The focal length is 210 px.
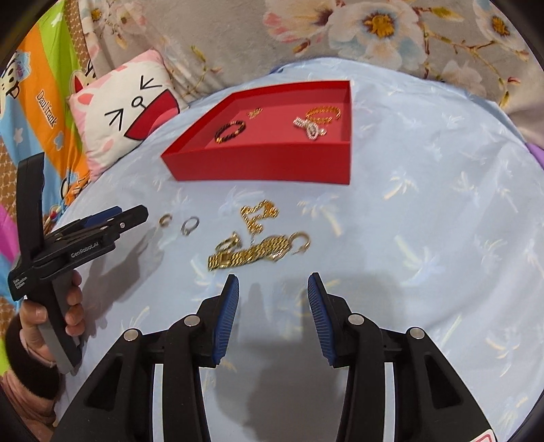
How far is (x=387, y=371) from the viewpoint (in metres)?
0.09

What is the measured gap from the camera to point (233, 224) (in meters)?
0.20

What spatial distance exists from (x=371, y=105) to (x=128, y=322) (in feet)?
1.51

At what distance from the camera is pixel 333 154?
17.5cm

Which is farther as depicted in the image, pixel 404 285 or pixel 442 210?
pixel 442 210

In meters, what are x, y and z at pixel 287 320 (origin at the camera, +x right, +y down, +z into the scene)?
(0.010, 0.062, 0.133)

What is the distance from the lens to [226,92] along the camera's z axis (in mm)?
483

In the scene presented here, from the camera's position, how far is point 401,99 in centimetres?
26.7

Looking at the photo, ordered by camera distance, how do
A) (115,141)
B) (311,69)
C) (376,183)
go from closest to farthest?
(376,183) < (311,69) < (115,141)

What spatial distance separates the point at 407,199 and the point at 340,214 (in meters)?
0.07

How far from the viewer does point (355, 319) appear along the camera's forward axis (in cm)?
7.7

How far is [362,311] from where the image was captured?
0.407 feet

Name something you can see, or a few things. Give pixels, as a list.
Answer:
- gold watch-style bracelet (250,254)
- gold chain (257,213)

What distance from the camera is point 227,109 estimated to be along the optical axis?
1.198ft

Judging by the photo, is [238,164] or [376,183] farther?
[238,164]

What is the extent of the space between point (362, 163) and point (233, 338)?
0.22 meters

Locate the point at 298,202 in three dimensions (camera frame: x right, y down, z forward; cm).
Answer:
(2.4, -2.5, 20.0)

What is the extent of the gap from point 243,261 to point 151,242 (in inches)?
4.85
